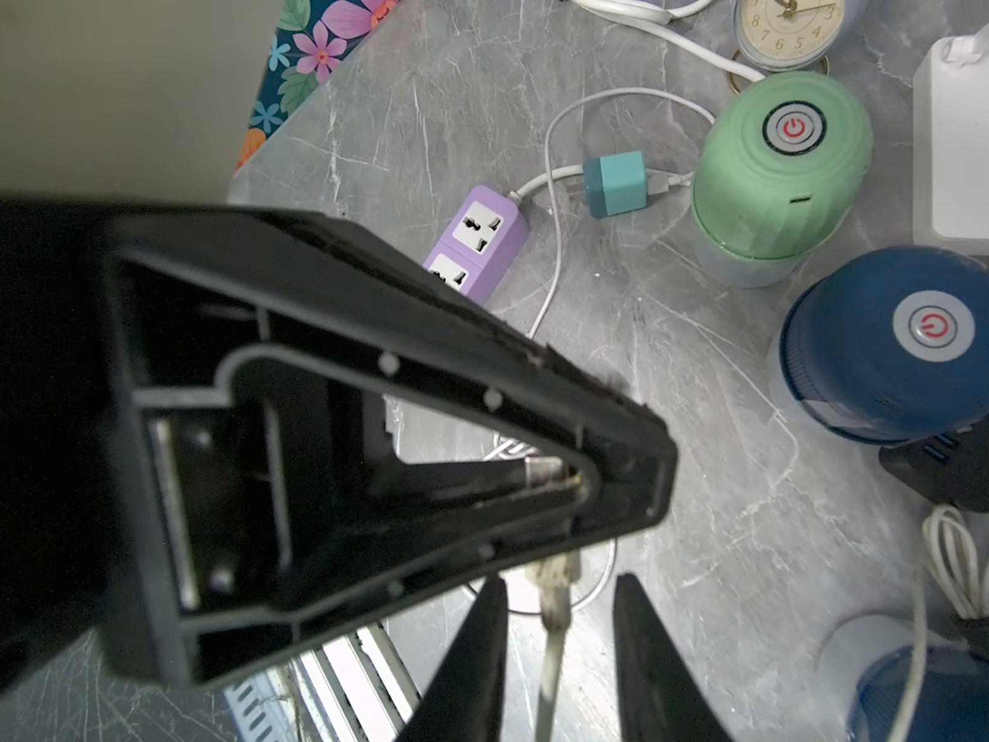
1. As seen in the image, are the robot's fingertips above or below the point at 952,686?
Above
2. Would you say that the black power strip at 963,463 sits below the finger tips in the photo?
No
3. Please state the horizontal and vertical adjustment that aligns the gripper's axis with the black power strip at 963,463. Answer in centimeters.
Right by 23.3 cm / down by 6.5 cm
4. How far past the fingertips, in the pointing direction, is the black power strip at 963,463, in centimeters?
About 12.5 cm
